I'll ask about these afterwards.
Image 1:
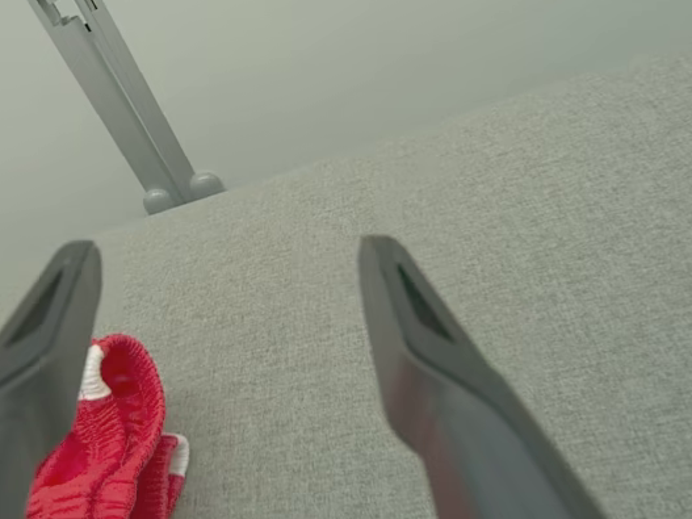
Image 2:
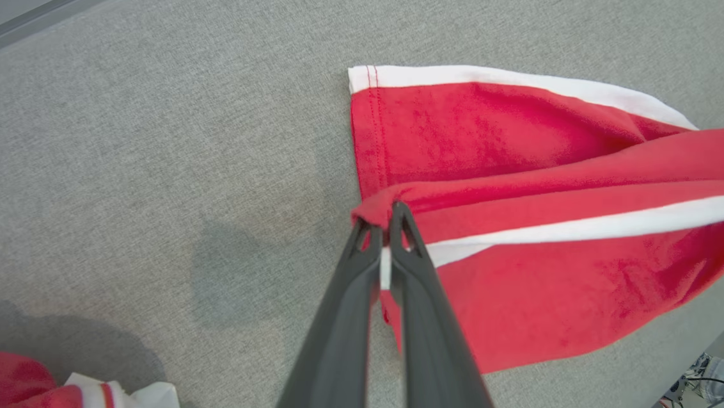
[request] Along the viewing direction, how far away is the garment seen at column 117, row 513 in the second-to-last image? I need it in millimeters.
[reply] 218
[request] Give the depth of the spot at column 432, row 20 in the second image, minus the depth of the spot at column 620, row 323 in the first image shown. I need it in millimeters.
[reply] -60
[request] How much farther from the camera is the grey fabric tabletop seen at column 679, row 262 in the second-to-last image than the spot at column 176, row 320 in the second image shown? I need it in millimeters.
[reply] 104
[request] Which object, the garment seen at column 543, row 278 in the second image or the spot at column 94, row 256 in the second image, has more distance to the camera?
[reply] garment seen at column 543, row 278 in the second image
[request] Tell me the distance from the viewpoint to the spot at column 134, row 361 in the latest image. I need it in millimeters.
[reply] 177
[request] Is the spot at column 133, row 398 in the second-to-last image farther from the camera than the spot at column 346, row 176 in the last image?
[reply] yes
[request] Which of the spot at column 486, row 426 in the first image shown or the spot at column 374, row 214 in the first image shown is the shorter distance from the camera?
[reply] spot at column 486, row 426 in the first image shown
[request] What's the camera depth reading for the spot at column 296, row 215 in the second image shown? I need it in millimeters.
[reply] 190
